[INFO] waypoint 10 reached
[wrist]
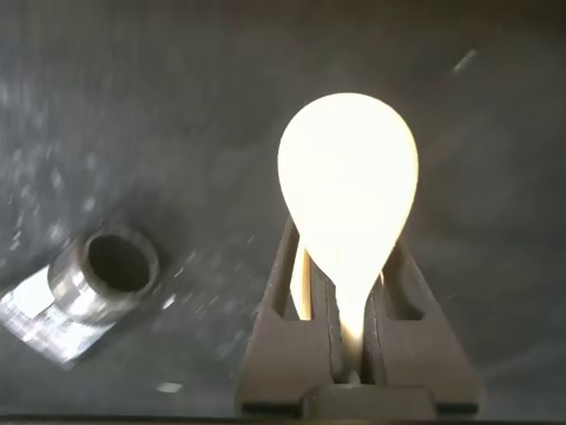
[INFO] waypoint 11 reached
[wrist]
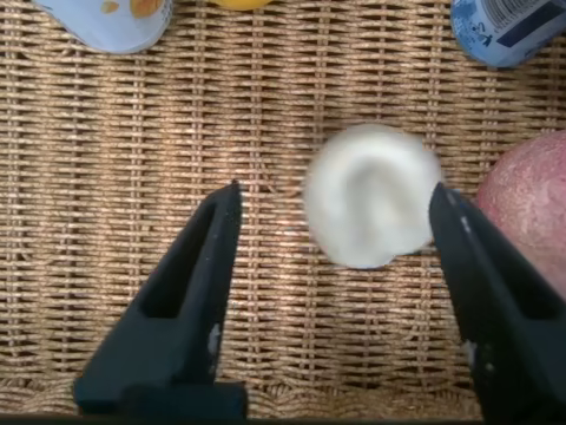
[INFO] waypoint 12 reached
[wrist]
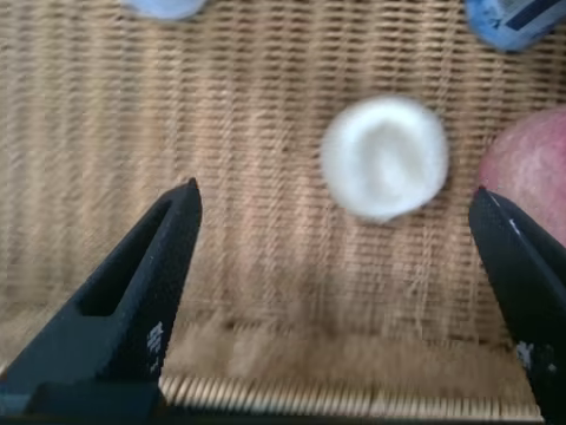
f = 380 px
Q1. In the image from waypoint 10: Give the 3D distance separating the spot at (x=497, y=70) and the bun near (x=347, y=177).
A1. My estimate is 127 mm.

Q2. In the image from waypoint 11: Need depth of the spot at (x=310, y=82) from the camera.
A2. 184 mm or so.

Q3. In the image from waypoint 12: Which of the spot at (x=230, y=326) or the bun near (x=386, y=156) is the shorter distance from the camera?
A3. It looks like the bun near (x=386, y=156) is nearer.

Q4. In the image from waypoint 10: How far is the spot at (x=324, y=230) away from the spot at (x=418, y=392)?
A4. Approximately 38 mm.

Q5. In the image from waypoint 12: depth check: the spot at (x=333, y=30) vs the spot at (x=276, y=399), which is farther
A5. The spot at (x=333, y=30) sits farther back.

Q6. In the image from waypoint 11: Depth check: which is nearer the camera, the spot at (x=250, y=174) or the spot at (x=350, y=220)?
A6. Pretty sure it's the spot at (x=350, y=220).

